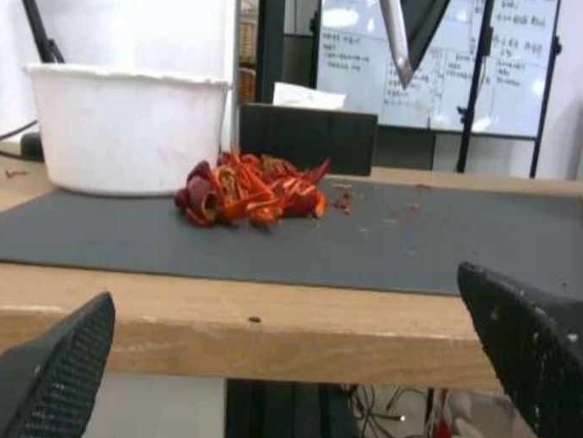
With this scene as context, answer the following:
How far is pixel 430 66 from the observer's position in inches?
104.33

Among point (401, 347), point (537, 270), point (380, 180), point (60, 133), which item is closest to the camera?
point (401, 347)

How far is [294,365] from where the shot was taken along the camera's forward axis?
19.8 centimetres

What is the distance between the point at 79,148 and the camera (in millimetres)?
368

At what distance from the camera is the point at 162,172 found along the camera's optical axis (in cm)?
39.3

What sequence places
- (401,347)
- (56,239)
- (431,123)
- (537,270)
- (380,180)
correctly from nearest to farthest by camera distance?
(401,347)
(56,239)
(537,270)
(380,180)
(431,123)

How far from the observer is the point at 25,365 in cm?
7.7

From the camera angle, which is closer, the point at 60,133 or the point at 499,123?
the point at 60,133

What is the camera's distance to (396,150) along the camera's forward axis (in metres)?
2.860

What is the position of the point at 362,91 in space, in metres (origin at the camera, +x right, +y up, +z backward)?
(0.422, 0.577, -2.610)

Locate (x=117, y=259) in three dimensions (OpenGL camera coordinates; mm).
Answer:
(-108, -19, -246)

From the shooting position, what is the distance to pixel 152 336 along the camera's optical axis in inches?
7.32

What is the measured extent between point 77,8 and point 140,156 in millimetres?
531

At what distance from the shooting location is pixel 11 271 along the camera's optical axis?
0.709 feet

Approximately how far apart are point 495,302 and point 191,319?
0.129 m

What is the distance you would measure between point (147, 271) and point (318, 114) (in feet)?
1.637

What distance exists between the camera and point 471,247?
0.347 metres

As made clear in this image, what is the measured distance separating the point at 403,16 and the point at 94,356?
1.152 m

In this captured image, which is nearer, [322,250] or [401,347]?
[401,347]

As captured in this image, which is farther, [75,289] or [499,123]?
[499,123]

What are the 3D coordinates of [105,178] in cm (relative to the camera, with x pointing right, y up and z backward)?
(-17.7, 2.9, -37.8)

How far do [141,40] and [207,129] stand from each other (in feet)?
1.475

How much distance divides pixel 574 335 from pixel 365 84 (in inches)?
103.41
